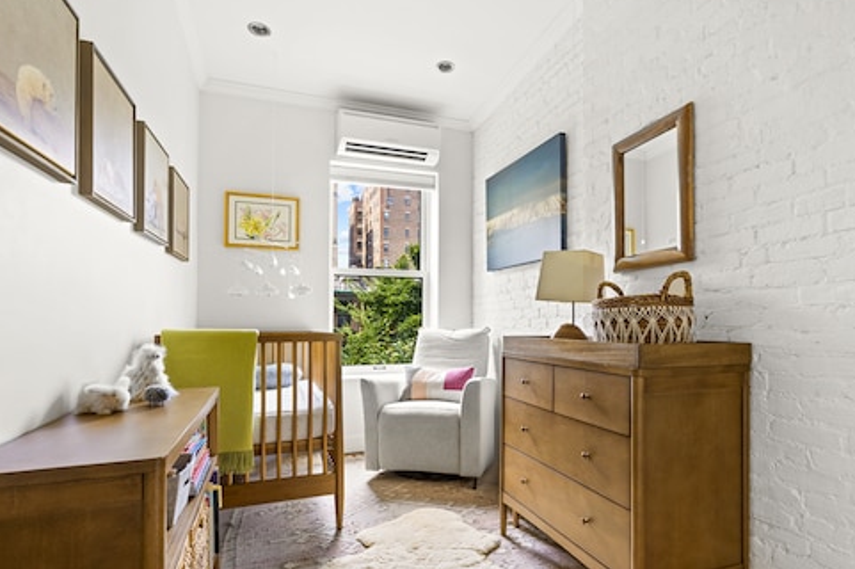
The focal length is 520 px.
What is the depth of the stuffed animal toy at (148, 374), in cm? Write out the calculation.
Endpoints: (149, 343), (149, 405)
True size ≈ 20.0 cm
Size in pixels = 405 − 343 = 62 px
Distance from the camera = focal length × true size / size in pixels = 520 × 20.0 / 62 = 167.7 cm
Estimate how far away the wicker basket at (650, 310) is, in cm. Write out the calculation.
Endpoints: (592, 310), (694, 310)
True size ≈ 33.6 cm
Size in pixels = 694 − 592 = 102 px
Distance from the camera = focal length × true size / size in pixels = 520 × 33.6 / 102 = 171.3 cm
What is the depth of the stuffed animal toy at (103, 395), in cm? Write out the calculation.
Endpoints: (75, 404), (130, 393)
True size ≈ 15.0 cm
Size in pixels = √((130 − 75)² + (404 − 393)²) = 56 px
Distance from the camera = focal length × true size / size in pixels = 520 × 15.0 / 56 = 139.3 cm
